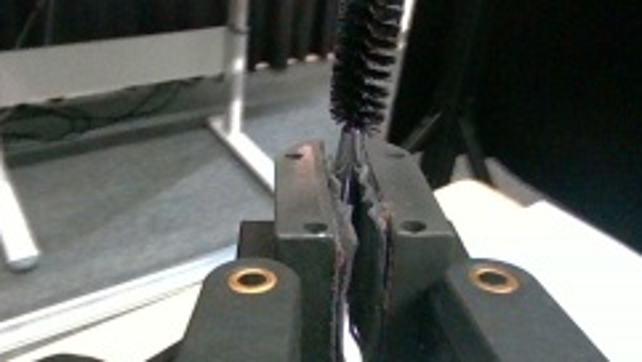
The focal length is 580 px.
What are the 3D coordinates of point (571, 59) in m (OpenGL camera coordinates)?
(0.569, 0.277, -1.347)

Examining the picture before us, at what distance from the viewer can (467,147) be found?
1.632 metres

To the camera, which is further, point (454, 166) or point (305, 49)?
point (305, 49)

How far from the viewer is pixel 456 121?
1613mm

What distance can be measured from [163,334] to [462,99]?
49.81 inches

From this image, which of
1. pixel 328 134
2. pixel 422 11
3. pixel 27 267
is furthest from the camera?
pixel 328 134

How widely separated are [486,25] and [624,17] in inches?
13.07

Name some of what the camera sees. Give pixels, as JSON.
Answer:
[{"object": "brush", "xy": [368, 22]}]

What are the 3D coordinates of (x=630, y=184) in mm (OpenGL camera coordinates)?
(678, -8, -1313)

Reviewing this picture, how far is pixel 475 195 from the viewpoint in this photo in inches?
28.32

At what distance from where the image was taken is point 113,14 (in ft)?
6.135

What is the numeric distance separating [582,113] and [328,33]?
1.432m

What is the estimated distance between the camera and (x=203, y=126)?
205.9cm

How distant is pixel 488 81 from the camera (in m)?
1.548

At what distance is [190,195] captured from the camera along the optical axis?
1.694 meters

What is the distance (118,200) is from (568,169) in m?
1.199

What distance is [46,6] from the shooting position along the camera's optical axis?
5.646 ft

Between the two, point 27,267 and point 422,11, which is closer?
point 27,267
